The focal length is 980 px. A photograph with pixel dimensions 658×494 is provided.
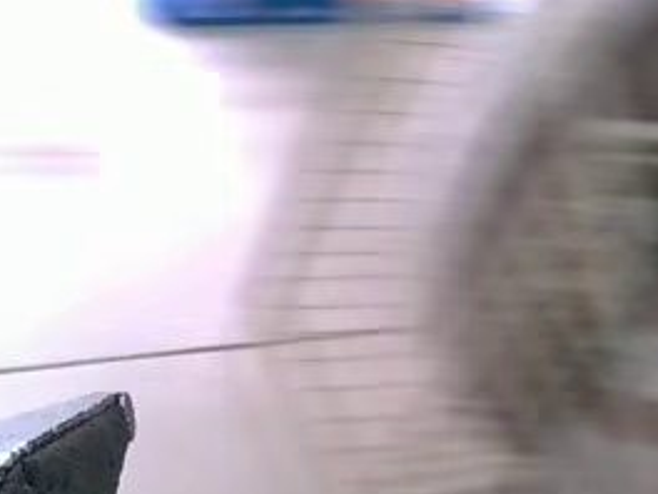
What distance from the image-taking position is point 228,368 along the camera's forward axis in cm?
35.5

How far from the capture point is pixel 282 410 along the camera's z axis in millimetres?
349

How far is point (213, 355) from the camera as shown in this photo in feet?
1.175

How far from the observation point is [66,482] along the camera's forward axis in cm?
8.3

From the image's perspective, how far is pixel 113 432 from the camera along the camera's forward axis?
0.096m

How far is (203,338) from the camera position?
1.191 ft
